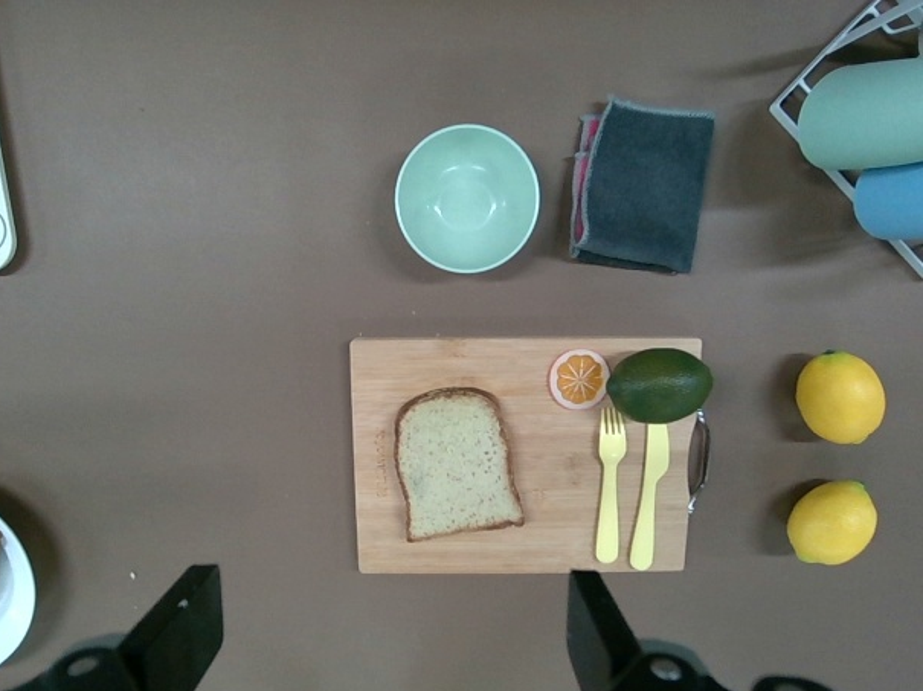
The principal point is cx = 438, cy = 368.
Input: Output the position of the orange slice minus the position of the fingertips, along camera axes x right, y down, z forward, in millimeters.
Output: 141, -54, 386
